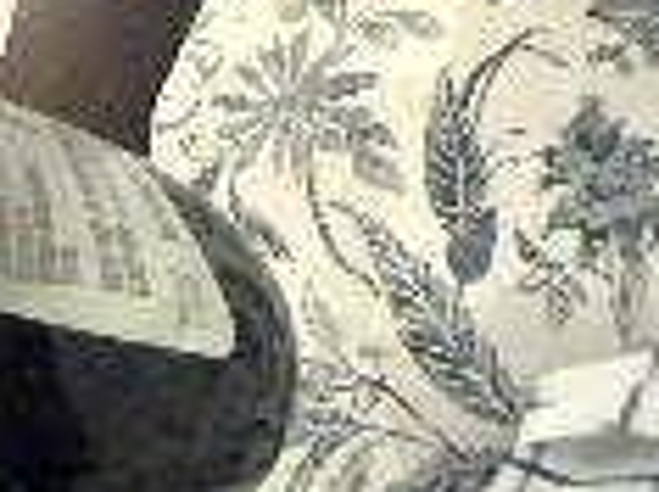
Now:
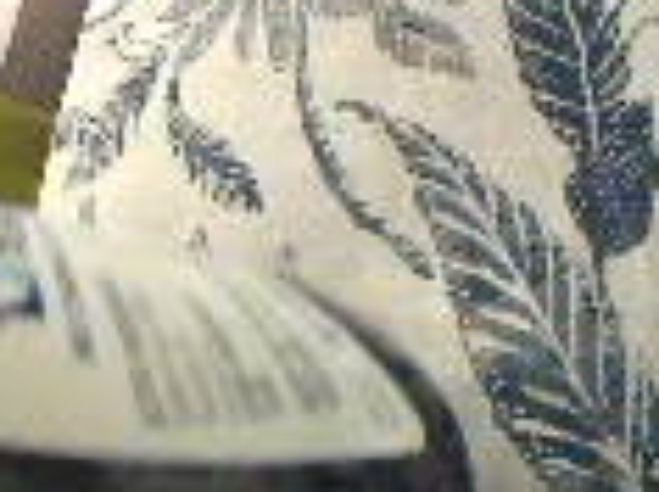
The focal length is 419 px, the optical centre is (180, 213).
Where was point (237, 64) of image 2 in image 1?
[273, 175]
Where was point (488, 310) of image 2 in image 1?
[406, 310]
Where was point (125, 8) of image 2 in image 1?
[189, 121]
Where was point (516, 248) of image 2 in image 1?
[420, 281]
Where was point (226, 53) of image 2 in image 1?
[265, 167]
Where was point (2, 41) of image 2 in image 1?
out of view
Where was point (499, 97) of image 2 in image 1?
[416, 205]
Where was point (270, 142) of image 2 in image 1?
[295, 223]
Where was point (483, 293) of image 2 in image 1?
[403, 302]
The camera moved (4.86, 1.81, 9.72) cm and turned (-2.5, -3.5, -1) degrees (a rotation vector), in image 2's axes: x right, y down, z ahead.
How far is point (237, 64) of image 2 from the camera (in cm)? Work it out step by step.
Match in image 1: (273, 175)
Lens distortion: small
With the camera's turn undone = (273, 175) rotated by (2.5, 3.5, 1) degrees = (302, 158)
Parallax in y = 158 - 64 = 94 px
Pixels from centre = 158 - 213 = -55 px
Depth = (focal length × move down - pixels from centre × move ahead) / parallax = (419 × 1.81 - (-55) × 9.72) / 94 = (758.39 - (-534.6)) / 94 = 1292.99 / 94 = 13.8 cm
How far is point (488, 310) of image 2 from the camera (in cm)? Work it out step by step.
Match in image 1: (406, 310)
Lens distortion: too large to triangulate
Depth ≈ 7.7 cm
